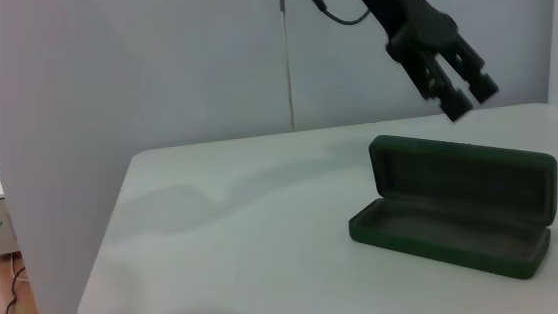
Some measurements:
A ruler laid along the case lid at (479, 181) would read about 6.6 in.
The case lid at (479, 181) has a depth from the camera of 20.8 in.
